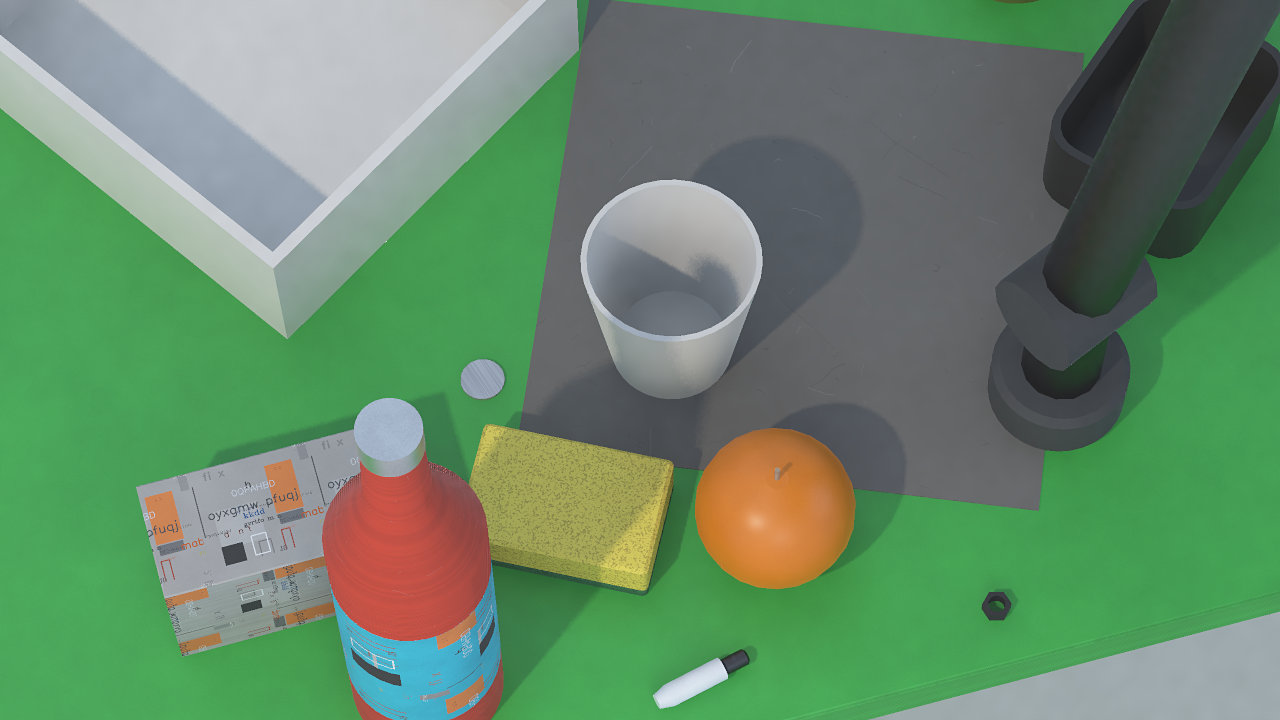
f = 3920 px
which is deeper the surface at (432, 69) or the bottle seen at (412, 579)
the surface at (432, 69)

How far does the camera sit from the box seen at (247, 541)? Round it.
1.9 meters

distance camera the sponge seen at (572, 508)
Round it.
2.0 meters

